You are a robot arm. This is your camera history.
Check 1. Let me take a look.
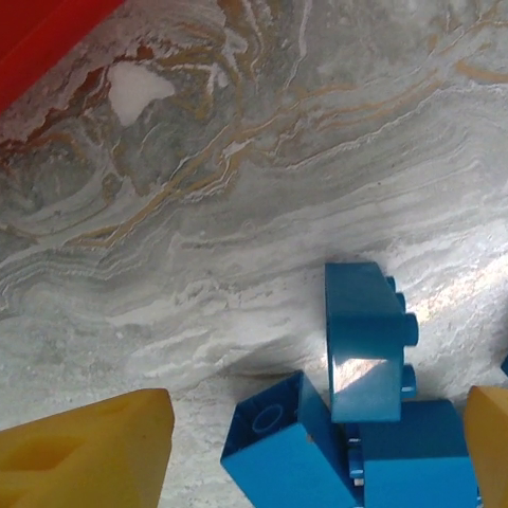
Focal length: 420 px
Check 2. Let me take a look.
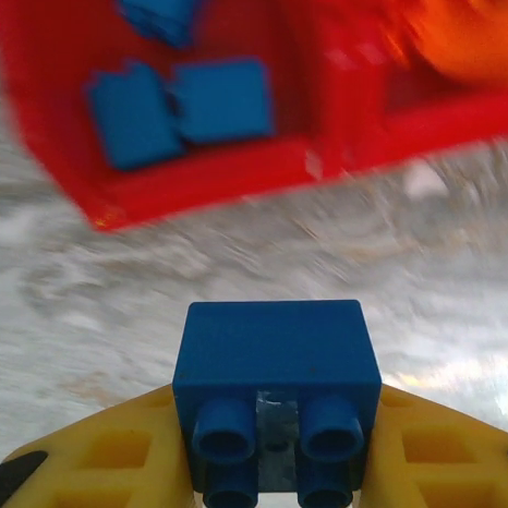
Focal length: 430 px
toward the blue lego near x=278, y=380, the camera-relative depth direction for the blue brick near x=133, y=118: closer
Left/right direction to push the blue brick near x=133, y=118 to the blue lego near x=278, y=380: right.
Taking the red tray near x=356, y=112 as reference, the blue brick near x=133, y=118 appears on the left side in the photo.
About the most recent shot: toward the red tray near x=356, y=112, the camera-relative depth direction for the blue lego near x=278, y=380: farther
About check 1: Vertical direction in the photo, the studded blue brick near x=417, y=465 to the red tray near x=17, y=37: up.
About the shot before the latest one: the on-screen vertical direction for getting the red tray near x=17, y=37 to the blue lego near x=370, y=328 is down
